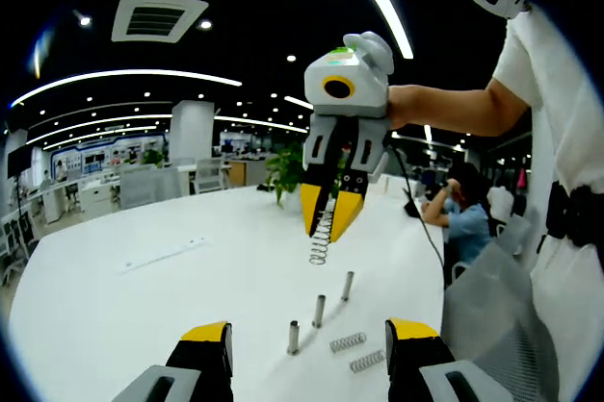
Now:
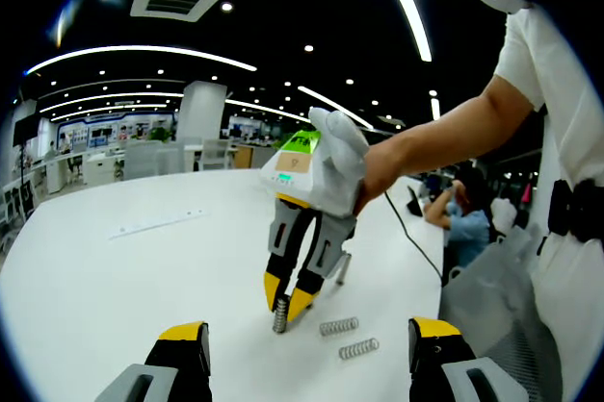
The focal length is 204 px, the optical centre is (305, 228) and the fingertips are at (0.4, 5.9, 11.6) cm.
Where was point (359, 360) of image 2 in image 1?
[369, 371]
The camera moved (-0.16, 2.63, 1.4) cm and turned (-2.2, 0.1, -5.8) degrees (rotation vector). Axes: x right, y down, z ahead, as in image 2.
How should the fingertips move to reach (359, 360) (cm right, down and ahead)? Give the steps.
Match in image 1: (369, 371)
Lens distortion: too large to triangulate
Depth ≈ 20.5 cm
Right of the camera ≈ 6.7 cm
Down from the camera ≈ 16.1 cm
Offset = (right, down, depth) - fingertips = (6.7, 16.1, 20.5) - (0.4, 5.9, 11.6) = (6.3, 10.2, 8.9) cm
Between the fingers? no
